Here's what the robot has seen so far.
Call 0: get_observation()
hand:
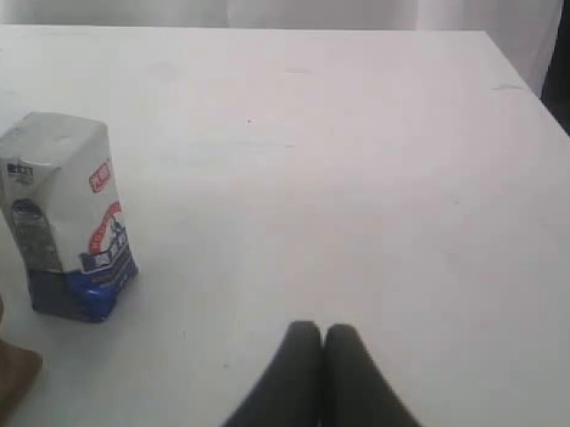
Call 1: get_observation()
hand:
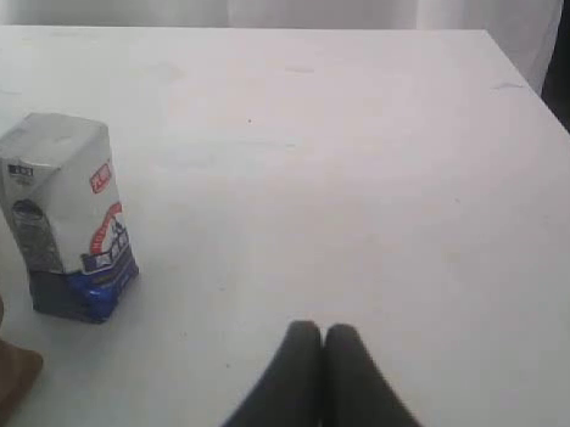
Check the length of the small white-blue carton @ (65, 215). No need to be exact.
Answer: 12cm
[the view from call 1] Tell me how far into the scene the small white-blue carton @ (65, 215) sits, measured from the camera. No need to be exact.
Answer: 30cm
